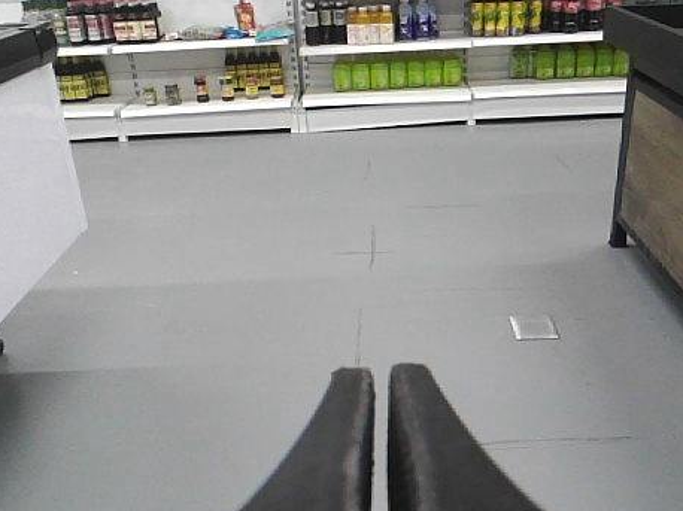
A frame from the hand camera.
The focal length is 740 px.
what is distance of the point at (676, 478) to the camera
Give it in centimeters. 142.1
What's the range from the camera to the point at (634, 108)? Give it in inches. 84.2
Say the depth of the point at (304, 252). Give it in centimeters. 253.1
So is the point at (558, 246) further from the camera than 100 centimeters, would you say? yes
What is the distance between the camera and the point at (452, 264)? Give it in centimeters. 237.2
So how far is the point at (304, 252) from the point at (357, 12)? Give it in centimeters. 176.9
